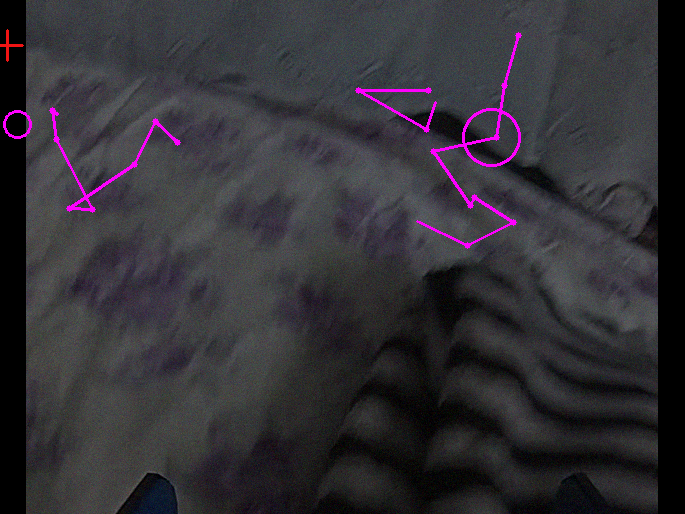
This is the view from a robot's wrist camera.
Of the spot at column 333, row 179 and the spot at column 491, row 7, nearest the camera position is the spot at column 333, row 179.
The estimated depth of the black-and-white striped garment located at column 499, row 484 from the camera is 135 millimetres.
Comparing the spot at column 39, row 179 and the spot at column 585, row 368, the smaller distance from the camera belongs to the spot at column 585, row 368.
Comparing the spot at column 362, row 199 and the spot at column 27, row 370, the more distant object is the spot at column 362, row 199.
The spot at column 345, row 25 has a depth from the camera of 475 millimetres.
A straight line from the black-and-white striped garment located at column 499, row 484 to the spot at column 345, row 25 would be 465 millimetres long.
